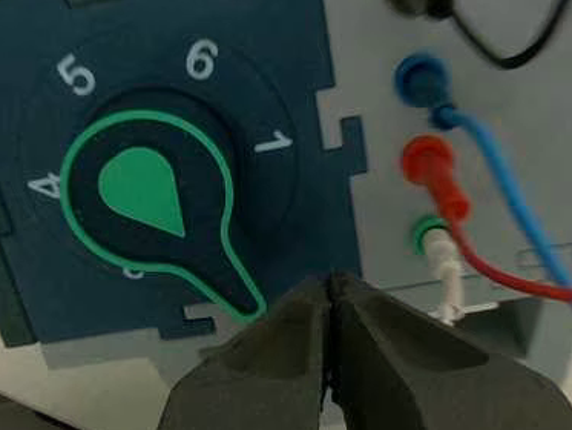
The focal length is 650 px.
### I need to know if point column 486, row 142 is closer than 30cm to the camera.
Yep.

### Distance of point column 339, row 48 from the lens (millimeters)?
About 162mm from the camera.

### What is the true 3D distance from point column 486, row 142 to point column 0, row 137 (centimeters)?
12.6cm or so.

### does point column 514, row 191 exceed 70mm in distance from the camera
Yep.

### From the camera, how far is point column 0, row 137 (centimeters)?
About 16.9cm from the camera.

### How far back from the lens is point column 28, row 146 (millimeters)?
It's 171mm away.

